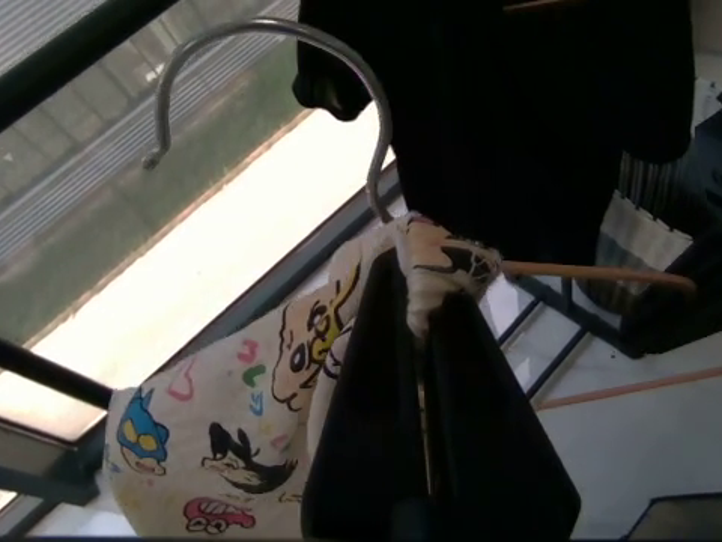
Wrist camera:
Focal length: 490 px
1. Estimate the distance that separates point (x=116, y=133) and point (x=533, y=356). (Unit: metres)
1.11
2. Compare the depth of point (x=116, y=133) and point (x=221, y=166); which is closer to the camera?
point (x=116, y=133)
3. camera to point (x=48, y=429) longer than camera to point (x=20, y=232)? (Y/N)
Y
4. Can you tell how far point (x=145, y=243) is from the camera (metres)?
1.26
